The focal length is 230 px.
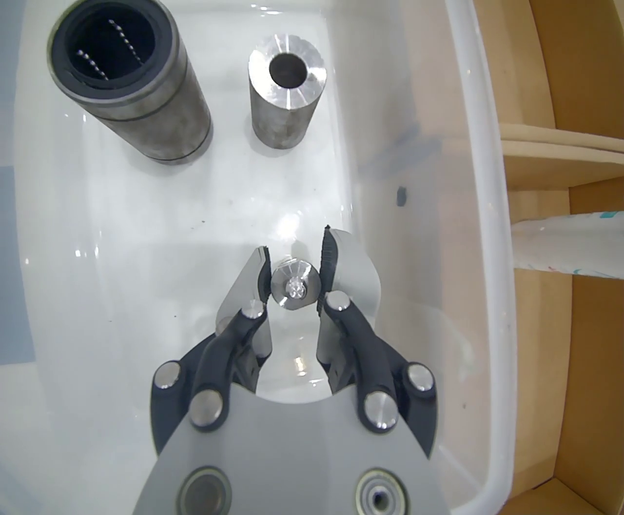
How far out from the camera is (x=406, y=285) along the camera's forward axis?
124mm

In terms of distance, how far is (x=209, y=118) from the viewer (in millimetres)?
143

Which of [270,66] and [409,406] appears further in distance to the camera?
[270,66]

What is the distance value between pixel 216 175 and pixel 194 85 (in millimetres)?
56

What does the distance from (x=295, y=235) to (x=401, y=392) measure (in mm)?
117

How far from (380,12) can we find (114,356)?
0.25 m

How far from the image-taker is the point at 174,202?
152mm

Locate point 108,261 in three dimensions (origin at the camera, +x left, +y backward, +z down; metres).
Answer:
(0.123, -0.145, 0.008)

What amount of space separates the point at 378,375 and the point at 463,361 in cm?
5.3

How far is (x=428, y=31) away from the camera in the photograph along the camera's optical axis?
84 mm

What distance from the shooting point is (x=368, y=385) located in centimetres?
6.1

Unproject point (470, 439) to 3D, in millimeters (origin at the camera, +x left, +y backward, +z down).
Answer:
(-70, -89, 80)

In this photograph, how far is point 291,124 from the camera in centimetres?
12.7

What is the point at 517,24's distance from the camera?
0.19 meters

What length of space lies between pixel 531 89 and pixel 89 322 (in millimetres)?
402

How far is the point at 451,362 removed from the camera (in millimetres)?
97

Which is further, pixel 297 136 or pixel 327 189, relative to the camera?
pixel 327 189

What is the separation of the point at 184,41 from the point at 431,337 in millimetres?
234

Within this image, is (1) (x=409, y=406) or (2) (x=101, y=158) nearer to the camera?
(1) (x=409, y=406)

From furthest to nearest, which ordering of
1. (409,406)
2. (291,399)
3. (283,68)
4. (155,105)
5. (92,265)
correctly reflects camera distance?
(291,399)
(92,265)
(283,68)
(155,105)
(409,406)

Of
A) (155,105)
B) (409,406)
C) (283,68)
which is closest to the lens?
(409,406)

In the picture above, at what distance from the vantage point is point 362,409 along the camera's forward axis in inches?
2.19

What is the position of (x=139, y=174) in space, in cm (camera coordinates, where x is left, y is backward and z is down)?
(10.5, -14.8, -4.8)
